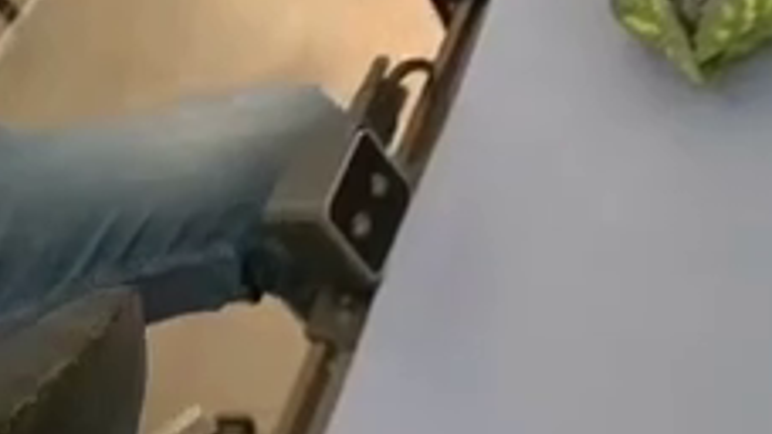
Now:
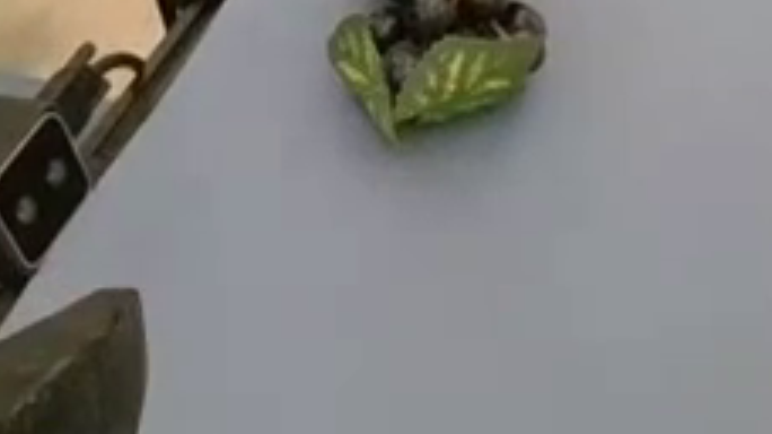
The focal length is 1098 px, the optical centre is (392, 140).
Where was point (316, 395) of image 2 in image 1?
[681, 351]
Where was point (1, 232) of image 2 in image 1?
[345, 249]
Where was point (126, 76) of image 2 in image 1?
[420, 79]
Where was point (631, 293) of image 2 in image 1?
out of view
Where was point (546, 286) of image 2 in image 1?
out of view
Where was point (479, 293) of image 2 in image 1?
out of view
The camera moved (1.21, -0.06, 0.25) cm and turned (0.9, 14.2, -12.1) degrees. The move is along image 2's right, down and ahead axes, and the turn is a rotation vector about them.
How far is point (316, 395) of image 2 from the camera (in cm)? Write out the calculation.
Same point in image 1: (681, 351)
Lens distortion: small
Corrected for the turn = (681, 351) rotated by (-0.9, -14.2, 12.1) degrees = (354, 389)
Parallax in x = 354 - 316 = 38 px
Pixels from centre = 354 - 392 = -38 px
Depth = (focal length * move right - pixels from centre * move ahead) / parallax = (1098 * 1.21 - (-38) * 0.25) / 38 = (1328.58 - (-9.5)) / 38 = 1338.08 / 38 = 35.2 cm
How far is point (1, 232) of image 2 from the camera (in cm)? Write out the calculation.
Same point in image 1: (345, 249)
Lens distortion: small
Corrected for the turn = (345, 249) rotated by (-0.9, -14.2, 12.1) degrees = (40, 229)
Parallax in x = 40 - 1 = 39 px
Pixels from centre = 40 - 392 = -352 px
Depth = (focal length * move right - pixels from centre * move ahead) / parallax = (1098 * 1.21 - (-352) * 0.25) / 39 = (1328.58 - (-88)) / 39 = 1416.58 / 39 = 36.3 cm
